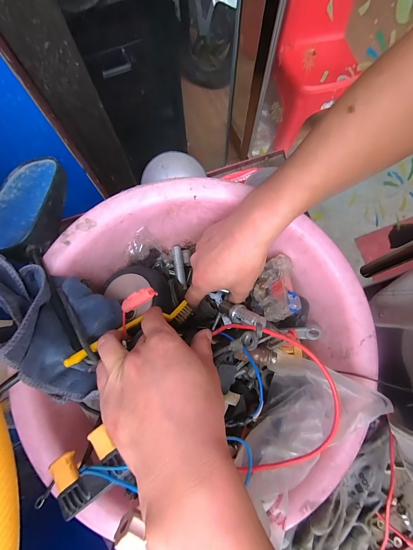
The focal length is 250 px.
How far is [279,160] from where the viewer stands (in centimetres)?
44.7

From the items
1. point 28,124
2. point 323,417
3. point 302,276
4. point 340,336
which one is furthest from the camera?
point 28,124

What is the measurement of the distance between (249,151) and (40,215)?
119.9cm

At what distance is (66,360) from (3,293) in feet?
0.26

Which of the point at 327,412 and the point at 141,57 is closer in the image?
the point at 327,412

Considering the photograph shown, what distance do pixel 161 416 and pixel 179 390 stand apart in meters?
0.02

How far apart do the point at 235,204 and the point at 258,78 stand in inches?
51.35

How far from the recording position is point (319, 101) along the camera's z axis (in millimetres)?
1157

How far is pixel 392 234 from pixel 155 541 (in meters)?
0.75

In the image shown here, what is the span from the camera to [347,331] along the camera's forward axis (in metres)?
0.29

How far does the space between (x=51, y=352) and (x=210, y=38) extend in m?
1.56

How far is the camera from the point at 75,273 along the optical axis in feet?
0.99

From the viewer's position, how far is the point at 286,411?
274mm

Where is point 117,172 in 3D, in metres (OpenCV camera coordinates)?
(-0.232, -0.263, 0.679)

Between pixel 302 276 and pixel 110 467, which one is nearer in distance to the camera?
pixel 110 467

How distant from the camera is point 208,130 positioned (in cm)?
136.6

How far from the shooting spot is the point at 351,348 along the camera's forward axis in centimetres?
27.9

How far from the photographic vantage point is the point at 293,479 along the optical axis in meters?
0.22

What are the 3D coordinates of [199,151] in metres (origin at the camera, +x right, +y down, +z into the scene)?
(-0.034, -0.628, 1.344)

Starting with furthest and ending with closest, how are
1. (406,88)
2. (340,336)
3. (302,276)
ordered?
(302,276), (340,336), (406,88)

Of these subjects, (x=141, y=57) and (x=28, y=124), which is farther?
(x=141, y=57)

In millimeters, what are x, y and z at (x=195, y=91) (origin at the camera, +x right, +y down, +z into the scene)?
(-57, -972, 1413)

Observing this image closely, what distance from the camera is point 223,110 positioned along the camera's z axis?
141.4 cm
